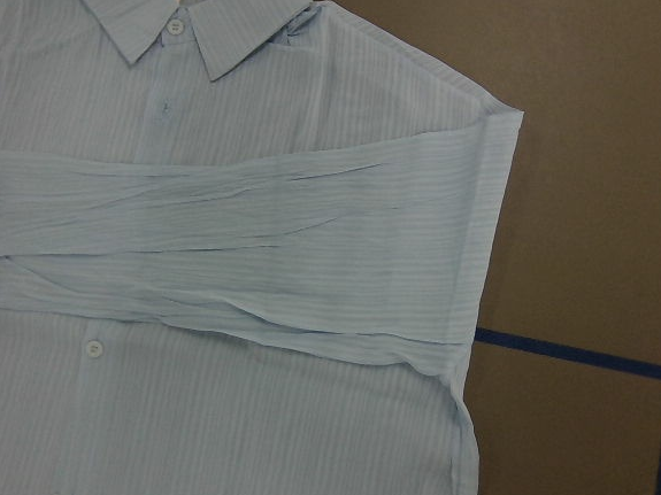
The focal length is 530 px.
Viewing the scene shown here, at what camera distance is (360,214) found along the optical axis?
15.66 inches

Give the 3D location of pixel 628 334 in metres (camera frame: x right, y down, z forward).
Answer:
(0.213, 0.063, 0.382)

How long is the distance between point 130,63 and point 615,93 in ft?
1.24

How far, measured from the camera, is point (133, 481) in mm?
377

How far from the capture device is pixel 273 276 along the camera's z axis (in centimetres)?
39.1

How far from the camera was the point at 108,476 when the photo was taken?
37.7 centimetres

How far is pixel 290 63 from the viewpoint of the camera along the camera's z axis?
41.5cm

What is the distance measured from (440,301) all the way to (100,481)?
0.898 feet

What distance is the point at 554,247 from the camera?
0.39 meters

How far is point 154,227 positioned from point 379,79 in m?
0.21

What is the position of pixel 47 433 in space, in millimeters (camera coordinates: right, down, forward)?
(-204, 134, 382)

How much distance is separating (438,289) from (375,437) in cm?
11.3

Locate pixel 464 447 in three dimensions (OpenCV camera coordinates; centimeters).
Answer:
(9.2, 13.7, 36.6)

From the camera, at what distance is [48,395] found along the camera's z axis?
0.39m

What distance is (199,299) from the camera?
388 millimetres

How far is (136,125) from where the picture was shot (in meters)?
0.41

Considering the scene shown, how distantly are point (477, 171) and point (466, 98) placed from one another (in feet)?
0.21

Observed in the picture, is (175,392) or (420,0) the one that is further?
(420,0)

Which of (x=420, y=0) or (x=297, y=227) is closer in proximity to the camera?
(x=297, y=227)

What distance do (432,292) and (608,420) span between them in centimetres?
15.1

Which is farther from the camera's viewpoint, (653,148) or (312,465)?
(653,148)
